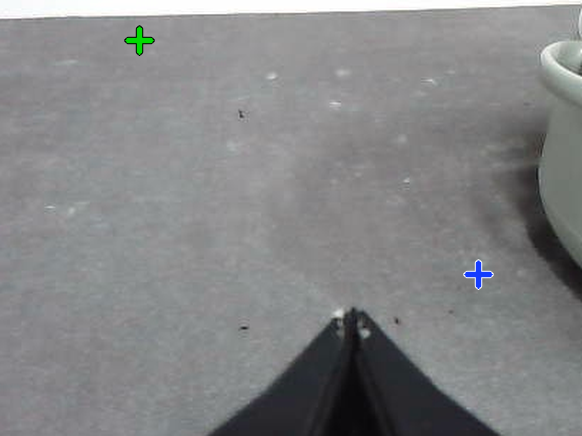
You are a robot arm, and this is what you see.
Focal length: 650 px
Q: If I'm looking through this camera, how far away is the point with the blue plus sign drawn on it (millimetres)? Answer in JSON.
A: {"value_mm": 335}
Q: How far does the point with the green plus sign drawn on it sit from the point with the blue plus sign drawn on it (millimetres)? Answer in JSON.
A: {"value_mm": 453}
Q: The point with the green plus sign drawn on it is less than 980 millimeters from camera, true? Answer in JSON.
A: {"value": true}
